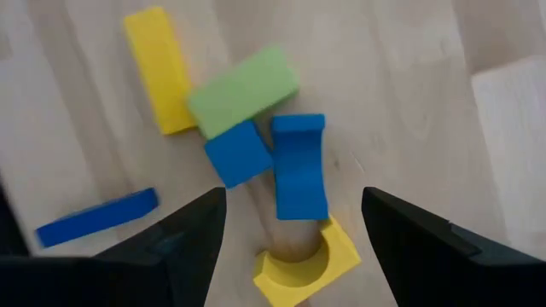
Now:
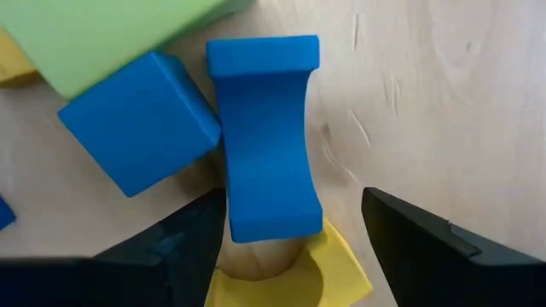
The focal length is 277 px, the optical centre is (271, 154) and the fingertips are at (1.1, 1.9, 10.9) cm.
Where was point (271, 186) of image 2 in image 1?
[300, 188]
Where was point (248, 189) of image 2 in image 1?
[288, 189]
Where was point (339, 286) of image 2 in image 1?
[338, 257]
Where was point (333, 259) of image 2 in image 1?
[335, 237]
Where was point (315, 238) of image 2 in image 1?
[324, 222]
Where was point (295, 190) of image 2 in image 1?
[313, 191]
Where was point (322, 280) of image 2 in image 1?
[328, 251]
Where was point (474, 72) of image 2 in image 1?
[428, 131]
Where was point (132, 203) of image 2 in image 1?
[230, 192]
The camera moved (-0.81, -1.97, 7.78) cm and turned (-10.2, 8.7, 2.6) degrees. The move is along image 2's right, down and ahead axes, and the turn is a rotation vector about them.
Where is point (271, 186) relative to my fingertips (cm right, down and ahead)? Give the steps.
Same point in image 1: (300, 188)
Lens distortion: small
Without the rotation = (300, 188) rotated by (10.2, -8.7, -2.6) degrees = (258, 138)
Parallax in y = 138 − 186 = -48 px
Pixels from centre = 138 − 154 = -16 px
Depth = (focal length × move down − pixels from centre × move ahead) / parallax = (277 × (-1.97) − (-16) × 7.78) / (-48) = (-545.69 − (-124.48)) / (-48) = -421.21 / (-48) = 8.8 cm
Right of the camera = (x − centre x) × depth / focal length = (271 − 271) × 8.8 / 277 = 0.0 cm
Down from the camera = (y − centre y) × depth / focal length = (186 − 154) × 8.8 / 277 = 1.0 cm
Offset = (right, down, depth) − fingertips = (0.0, 1.0, 8.8) − (1.1, 1.9, 10.9) = (-1.1, -0.9, -2.1) cm
Would the fingertips close on that exact spot? maybe
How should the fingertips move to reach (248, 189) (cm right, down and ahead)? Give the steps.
Same point in image 1: (288, 189)
Lens distortion: small
Without the rotation = (288, 189) rotated by (10.2, -8.7, -2.6) degrees = (246, 140)
Parallax in y = 140 − 189 = -49 px
Pixels from centre = 140 − 154 = -14 px
Depth = (focal length × move down − pixels from centre × move ahead) / parallax = (277 × (-1.97) − (-14) × 7.78) / (-49) = (-545.69 − (-108.92)) / (-49) = -436.77 / (-49) = 8.9 cm
Right of the camera = (x − centre x) × depth / focal length = (248 − 271) × 8.9 / 277 = -0.7 cm
Down from the camera = (y − centre y) × depth / focal length = (189 − 154) × 8.9 / 277 = 1.1 cm
Offset = (right, down, depth) − fingertips = (-0.7, 1.1, 8.9) − (1.1, 1.9, 10.9) = (-1.8, -0.8, -2.0) cm
Would the fingertips close on that exact spot? maybe
